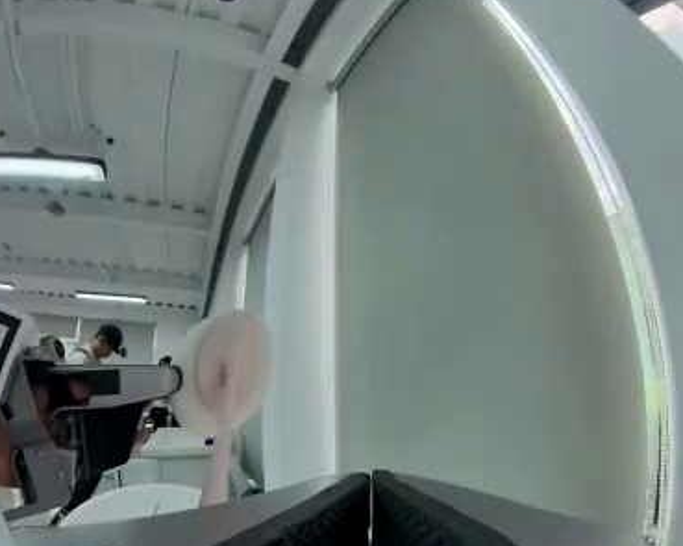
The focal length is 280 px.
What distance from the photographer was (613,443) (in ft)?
0.696

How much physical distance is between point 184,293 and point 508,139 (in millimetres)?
5306

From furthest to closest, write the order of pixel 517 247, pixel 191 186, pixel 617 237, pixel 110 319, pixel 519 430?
pixel 110 319 > pixel 191 186 > pixel 517 247 > pixel 519 430 > pixel 617 237

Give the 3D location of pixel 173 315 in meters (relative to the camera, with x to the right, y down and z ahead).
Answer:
(-3.774, 0.819, 5.786)

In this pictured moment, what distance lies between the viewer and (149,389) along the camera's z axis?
0.193 metres

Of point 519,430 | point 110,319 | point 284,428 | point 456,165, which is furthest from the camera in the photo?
point 110,319

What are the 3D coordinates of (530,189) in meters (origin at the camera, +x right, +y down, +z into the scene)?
(0.306, -0.151, 0.410)

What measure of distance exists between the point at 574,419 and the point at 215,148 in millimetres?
2705

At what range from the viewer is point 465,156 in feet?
1.823

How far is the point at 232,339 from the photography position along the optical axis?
0.879 ft

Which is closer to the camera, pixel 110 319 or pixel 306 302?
pixel 306 302

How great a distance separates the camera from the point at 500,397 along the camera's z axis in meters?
0.376

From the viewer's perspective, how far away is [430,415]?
0.494m

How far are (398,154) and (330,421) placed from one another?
83.7 cm

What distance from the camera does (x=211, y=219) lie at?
10.162 ft

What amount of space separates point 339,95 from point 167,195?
7.370 feet

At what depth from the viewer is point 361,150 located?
993 mm

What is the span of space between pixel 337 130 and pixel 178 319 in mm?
6035

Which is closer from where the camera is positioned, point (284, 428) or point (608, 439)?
point (608, 439)

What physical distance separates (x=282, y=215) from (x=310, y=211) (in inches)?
4.73

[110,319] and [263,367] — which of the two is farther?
[110,319]

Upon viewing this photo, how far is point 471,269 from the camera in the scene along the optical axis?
0.490 meters

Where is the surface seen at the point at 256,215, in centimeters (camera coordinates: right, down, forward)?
(-74.7, -51.7, 247.9)
